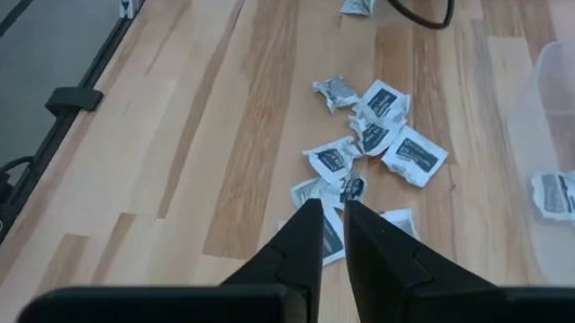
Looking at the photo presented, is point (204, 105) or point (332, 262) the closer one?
point (332, 262)

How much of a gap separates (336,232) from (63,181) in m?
0.27

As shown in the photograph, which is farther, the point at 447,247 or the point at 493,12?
the point at 493,12

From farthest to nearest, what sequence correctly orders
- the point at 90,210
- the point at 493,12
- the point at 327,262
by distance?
the point at 493,12, the point at 90,210, the point at 327,262

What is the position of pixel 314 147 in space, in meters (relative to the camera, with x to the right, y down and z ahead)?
(0.027, -0.014, 0.350)

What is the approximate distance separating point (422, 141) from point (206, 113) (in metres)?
0.23

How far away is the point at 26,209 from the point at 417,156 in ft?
1.23

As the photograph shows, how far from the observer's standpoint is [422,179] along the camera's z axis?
31.9cm

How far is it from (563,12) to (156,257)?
0.54m

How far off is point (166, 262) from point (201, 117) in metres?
0.15

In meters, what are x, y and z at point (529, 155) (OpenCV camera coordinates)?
(0.231, -0.006, 0.326)

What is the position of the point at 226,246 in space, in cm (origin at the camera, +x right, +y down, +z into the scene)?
(-5.3, 7.3, 30.7)

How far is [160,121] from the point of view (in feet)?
1.26

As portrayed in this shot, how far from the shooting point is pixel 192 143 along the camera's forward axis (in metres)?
0.36

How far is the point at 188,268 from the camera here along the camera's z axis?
0.30 meters

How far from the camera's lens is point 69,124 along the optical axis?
0.39 metres

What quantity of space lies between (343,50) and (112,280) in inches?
13.24

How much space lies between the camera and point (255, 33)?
0.44m

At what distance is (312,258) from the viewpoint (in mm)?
70

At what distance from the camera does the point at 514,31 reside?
410 millimetres

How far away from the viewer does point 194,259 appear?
304mm

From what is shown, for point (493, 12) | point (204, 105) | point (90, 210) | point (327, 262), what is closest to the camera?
point (327, 262)

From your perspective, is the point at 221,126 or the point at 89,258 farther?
the point at 221,126
